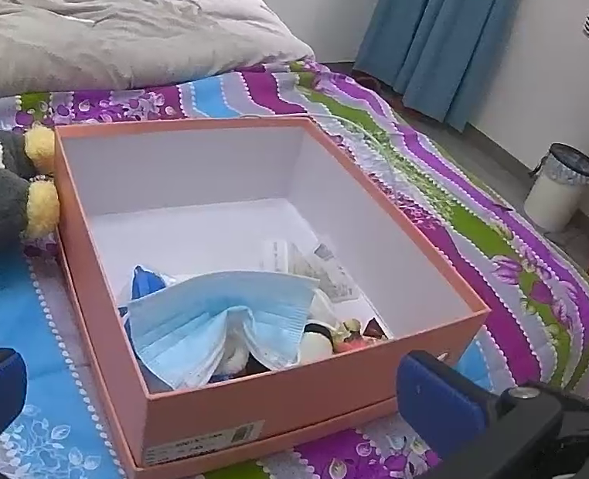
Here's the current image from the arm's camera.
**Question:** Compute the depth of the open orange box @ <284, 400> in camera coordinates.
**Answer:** 406 mm

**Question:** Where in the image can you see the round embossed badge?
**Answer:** No round embossed badge in view, so I can't say.

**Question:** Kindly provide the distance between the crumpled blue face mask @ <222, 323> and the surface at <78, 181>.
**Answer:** 255 mm

